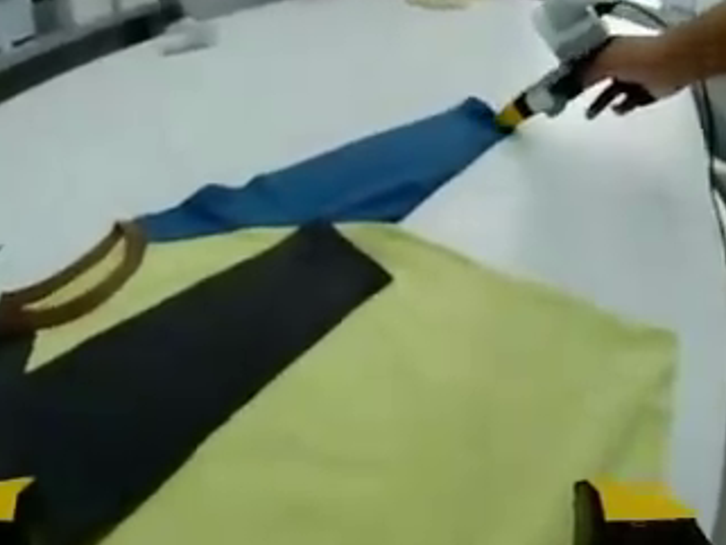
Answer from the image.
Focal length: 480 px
- Which one is more distant from the lens: the spot at pixel (14, 412) or the spot at pixel (7, 491)?
- The spot at pixel (14, 412)
- Camera-to-garment at (353, 498) range?
- 21.6 cm
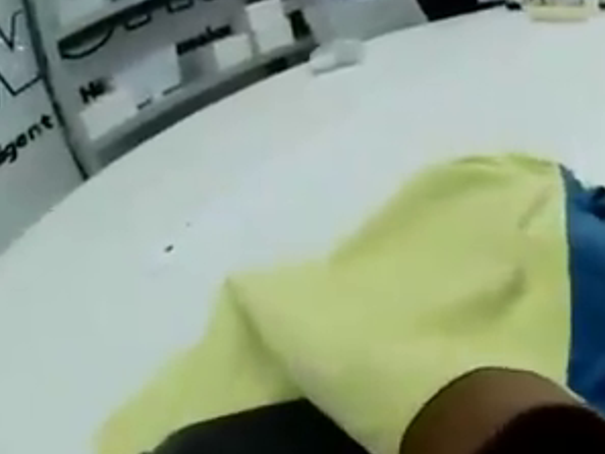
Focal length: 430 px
- Which one is more distant from the lens: the white tabletop at (461, 84) or the spot at pixel (603, 300)?
- The white tabletop at (461, 84)
- Camera-to-spot at pixel (449, 438) range?
- 9.1 cm
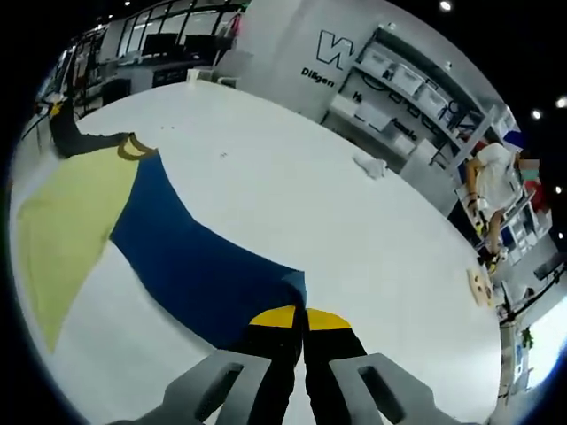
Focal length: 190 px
- Which one is more distant from the lens: the spot at pixel (359, 318) or the blue sleeve at (190, 266)?
- The spot at pixel (359, 318)
- Camera-to-crumpled white cloth at (369, 166) range?
- 64.6 cm
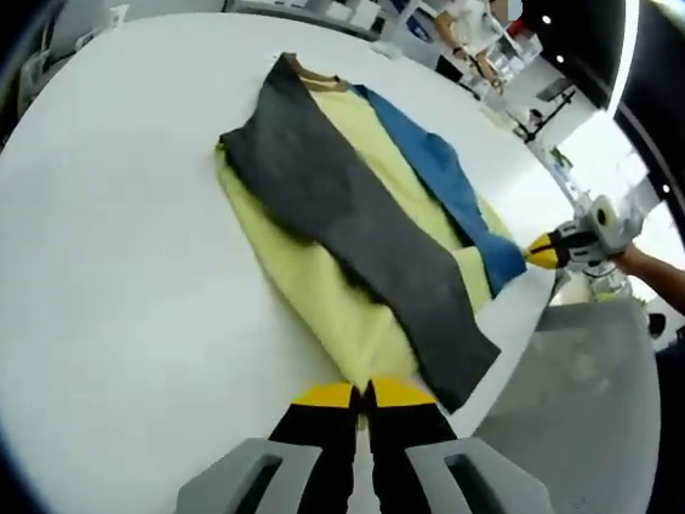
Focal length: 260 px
- Which one is more distant from the lens: the spot at pixel (477, 272) or the spot at pixel (161, 190)?
- The spot at pixel (477, 272)
- Camera-to-spot at pixel (540, 238) range?
- 29.2 cm
